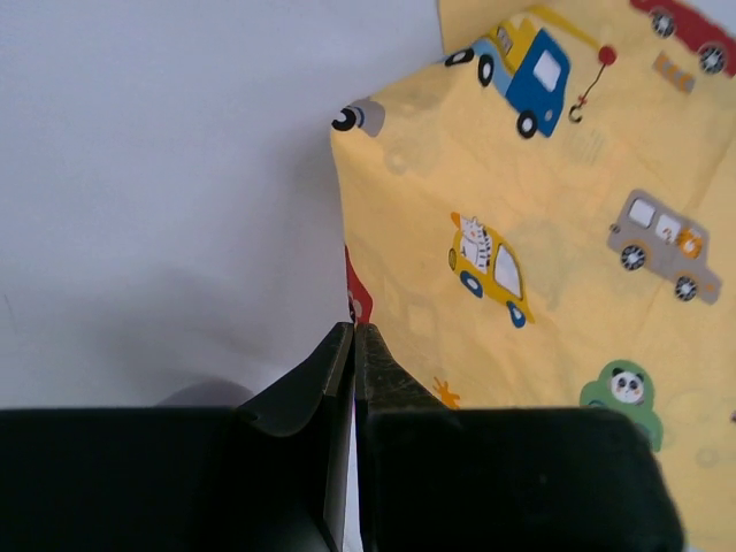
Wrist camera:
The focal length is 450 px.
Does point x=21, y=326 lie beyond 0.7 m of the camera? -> no
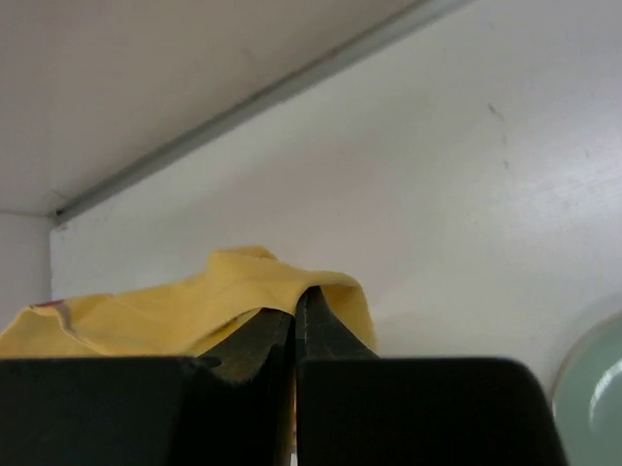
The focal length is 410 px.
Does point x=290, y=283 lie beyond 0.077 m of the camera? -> yes
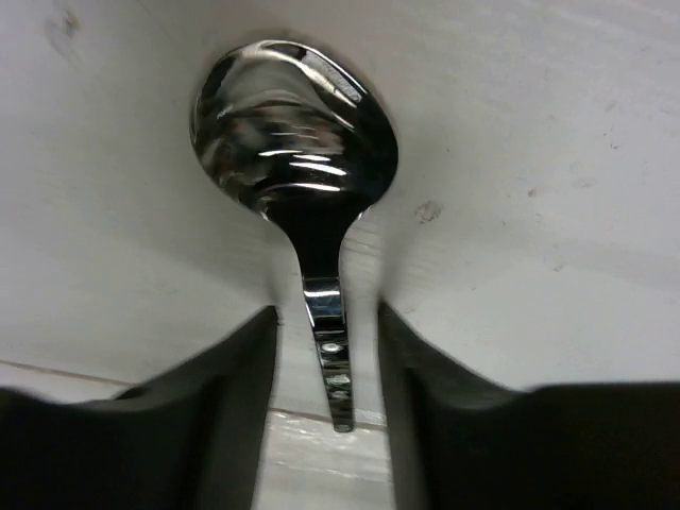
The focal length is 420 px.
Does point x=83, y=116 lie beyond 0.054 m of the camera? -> yes
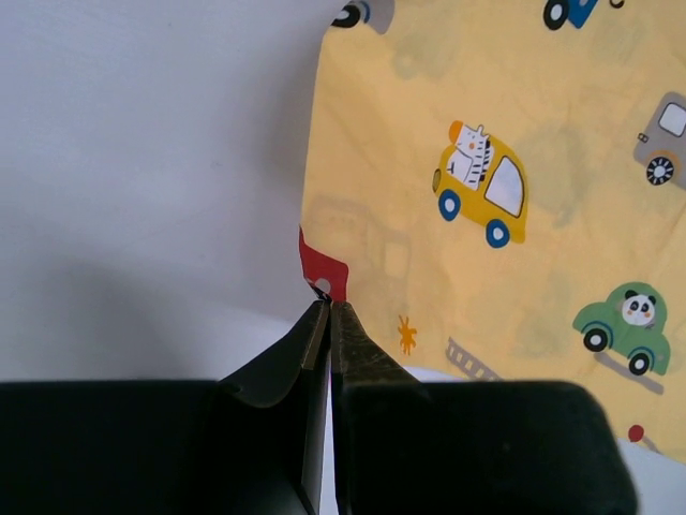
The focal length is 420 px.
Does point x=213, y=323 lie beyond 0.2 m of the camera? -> yes
